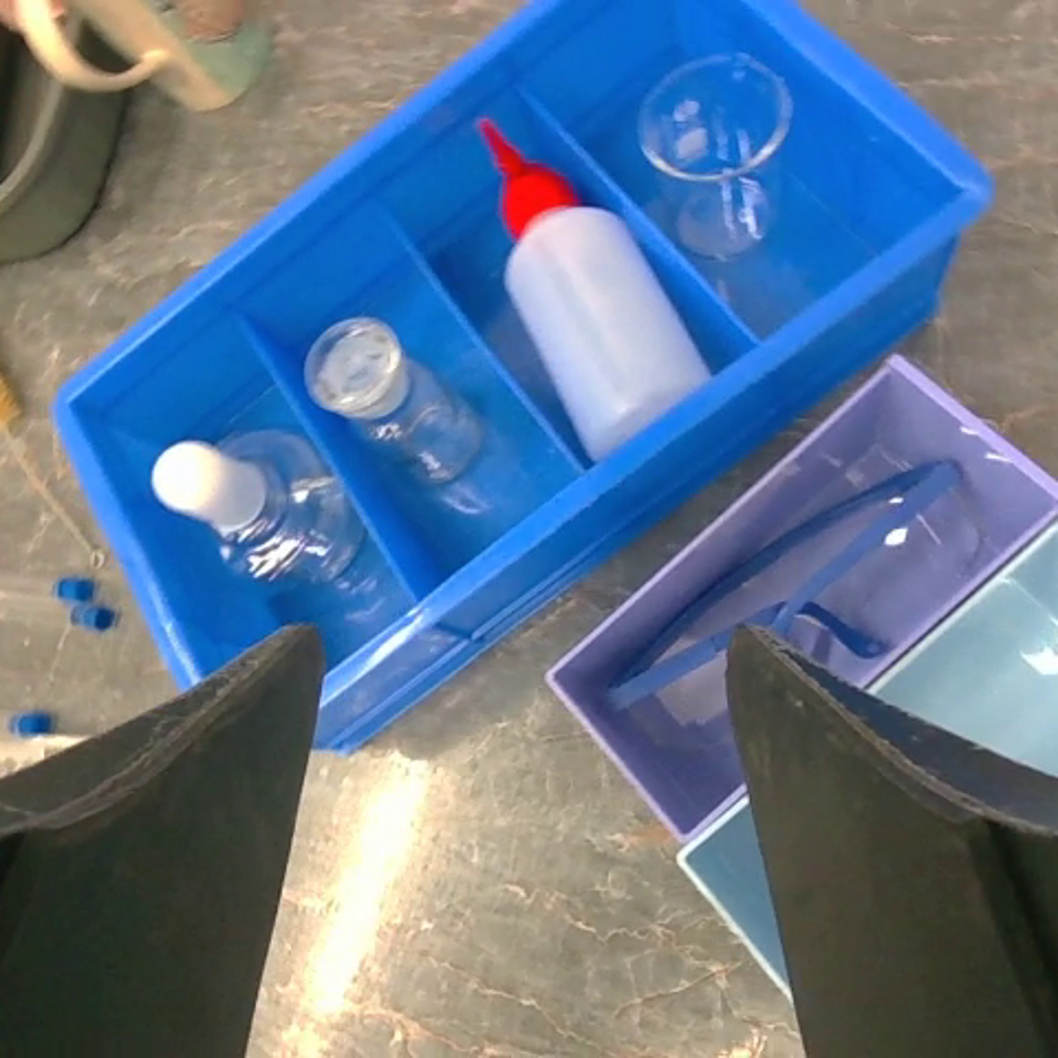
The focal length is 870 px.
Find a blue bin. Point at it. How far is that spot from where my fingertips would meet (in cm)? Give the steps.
Where the fingertips would meet: at (522, 651), depth ≈ 14.9 cm
Blue bin: at (393, 236), depth ≈ 41.1 cm
Ahead = object depth - fingertip depth = 41.1 - 14.9 = 26.2 cm
Right of the fingertips ≈ -6.5 cm
Down from the fingertips ≈ -16.1 cm
Straight-line distance = sqrt(ahead^2 + right^2 + down^2) = sqrt(26.2^2 + (-6.5)^2 + (-16.1)^2) = 31.4 cm
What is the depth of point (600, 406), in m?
0.34
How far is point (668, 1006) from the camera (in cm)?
33.5
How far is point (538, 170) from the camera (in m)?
0.39
